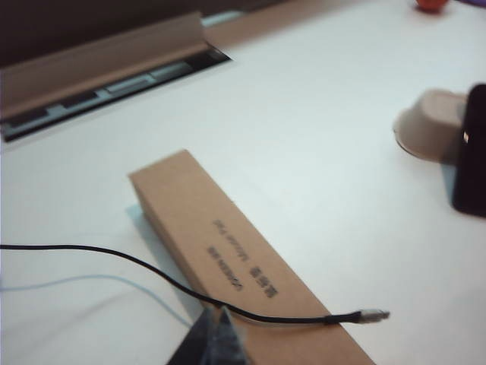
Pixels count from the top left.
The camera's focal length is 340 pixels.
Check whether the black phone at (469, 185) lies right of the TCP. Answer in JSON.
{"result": true}
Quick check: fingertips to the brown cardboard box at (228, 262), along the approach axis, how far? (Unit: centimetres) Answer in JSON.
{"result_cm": 14.9}
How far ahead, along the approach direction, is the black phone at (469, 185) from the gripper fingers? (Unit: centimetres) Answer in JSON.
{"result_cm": 28.6}
